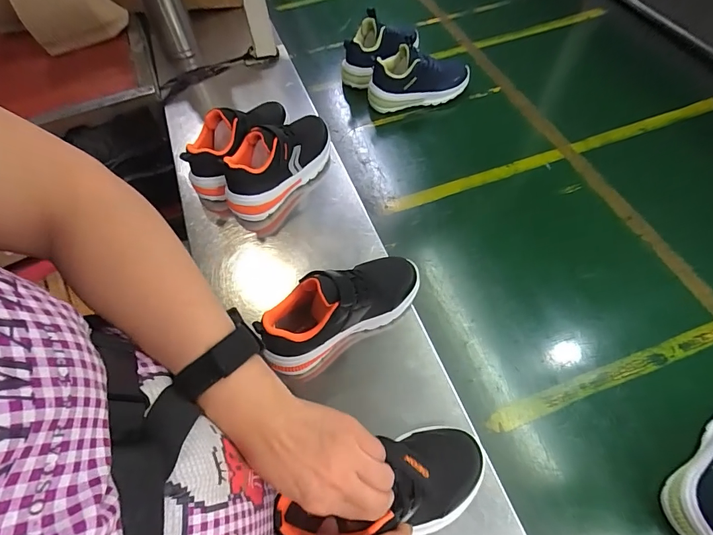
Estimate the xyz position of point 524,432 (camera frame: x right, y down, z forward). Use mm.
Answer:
(196, 191, 461)

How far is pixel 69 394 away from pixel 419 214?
0.538 m

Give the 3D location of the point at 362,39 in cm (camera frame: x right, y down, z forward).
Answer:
(1.1, -45.4, 78.9)

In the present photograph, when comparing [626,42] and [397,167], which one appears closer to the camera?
[397,167]

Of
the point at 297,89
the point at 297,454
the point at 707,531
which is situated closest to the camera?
the point at 297,454

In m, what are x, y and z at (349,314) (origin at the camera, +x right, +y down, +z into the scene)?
(-0.008, 0.052, 0.440)

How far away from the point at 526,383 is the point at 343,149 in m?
0.489

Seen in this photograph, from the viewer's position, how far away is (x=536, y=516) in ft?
1.383

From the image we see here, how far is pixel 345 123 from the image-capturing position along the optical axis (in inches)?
30.08

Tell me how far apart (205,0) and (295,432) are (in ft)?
3.118

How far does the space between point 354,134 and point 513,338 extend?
0.462 m

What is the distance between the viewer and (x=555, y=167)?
0.682 m

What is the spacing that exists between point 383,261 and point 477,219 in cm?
21.0

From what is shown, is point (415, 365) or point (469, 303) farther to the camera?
point (469, 303)

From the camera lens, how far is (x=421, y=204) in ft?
2.121

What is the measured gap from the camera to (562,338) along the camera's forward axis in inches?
21.85

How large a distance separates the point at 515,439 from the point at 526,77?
107.4 cm

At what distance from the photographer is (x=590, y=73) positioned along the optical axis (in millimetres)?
1076

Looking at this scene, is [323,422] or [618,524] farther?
[618,524]

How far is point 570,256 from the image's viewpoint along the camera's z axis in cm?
59.4

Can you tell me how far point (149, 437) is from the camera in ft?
0.801

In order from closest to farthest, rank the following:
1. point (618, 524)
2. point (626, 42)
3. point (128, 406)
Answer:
point (128, 406) → point (618, 524) → point (626, 42)

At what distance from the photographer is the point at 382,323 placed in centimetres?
49.6
